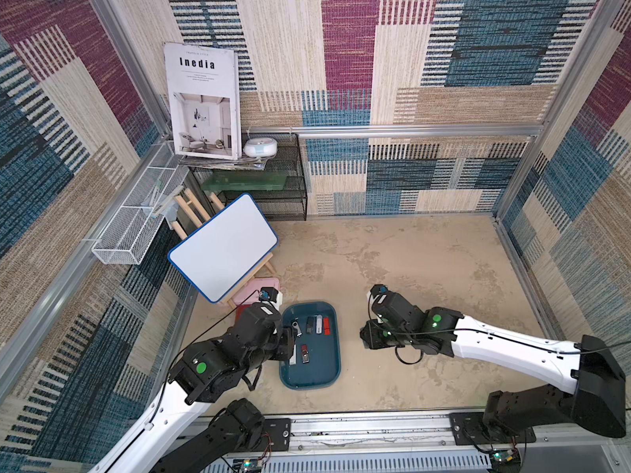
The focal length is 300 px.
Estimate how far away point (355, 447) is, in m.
0.741
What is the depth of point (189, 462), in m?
0.537
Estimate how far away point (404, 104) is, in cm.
91.3
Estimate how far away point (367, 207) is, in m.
1.251
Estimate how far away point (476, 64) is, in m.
0.829
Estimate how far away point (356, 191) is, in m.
1.186
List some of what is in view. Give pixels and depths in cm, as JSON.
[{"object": "white lavender usb drive", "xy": [319, 320], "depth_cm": 93.9}, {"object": "red usb flash drive", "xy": [327, 331], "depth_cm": 91.1}, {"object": "wooden easel stand", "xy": [200, 213], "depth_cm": 83.8}, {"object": "black wire mesh shelf", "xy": [279, 192], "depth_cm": 117.1}, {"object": "teal plastic storage tray", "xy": [323, 371], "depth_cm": 83.7}, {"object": "green board on shelf", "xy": [219, 180], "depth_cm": 101.2}]
